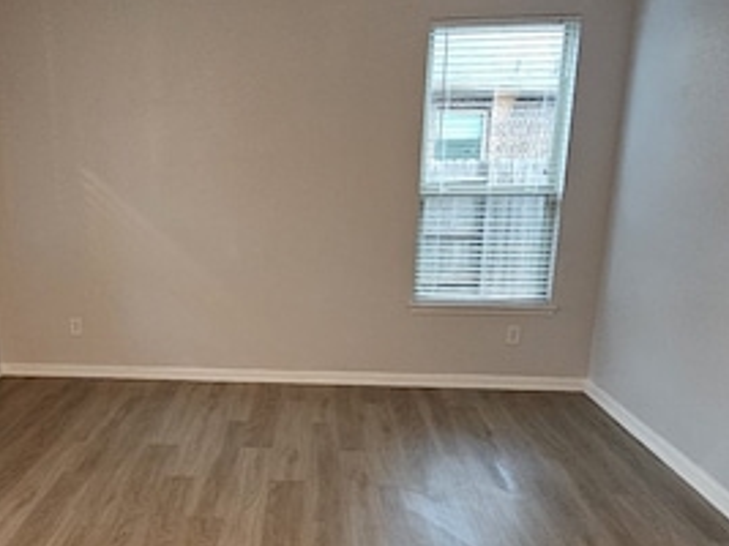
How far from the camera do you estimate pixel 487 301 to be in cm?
453

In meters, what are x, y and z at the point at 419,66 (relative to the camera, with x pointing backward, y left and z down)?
(-4.26, -0.25, -1.17)

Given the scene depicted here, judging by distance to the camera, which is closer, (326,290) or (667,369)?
(667,369)

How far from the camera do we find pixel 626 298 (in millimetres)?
4185

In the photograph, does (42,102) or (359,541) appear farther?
(42,102)

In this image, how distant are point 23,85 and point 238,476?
2.82m

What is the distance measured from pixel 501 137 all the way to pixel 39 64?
2843mm

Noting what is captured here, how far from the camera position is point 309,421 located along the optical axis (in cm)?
380

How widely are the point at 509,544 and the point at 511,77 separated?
108 inches

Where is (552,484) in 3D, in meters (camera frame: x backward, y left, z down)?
(-3.25, -0.80, 0.97)

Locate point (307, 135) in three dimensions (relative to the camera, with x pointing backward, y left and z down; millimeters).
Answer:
(-4261, 400, -816)

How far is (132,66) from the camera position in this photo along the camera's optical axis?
161 inches

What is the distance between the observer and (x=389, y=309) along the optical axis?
4.49 metres

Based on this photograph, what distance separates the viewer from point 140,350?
4403mm

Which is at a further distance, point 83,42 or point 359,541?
point 83,42

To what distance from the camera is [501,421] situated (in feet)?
13.2

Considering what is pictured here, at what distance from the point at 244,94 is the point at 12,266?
1.90m

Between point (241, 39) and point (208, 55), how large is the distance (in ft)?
0.71

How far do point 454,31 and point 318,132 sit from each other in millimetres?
937

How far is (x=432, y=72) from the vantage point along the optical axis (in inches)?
169

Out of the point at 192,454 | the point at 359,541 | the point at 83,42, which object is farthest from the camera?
the point at 83,42

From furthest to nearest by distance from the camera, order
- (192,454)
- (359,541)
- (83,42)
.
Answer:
(83,42), (192,454), (359,541)

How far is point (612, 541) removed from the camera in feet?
9.16
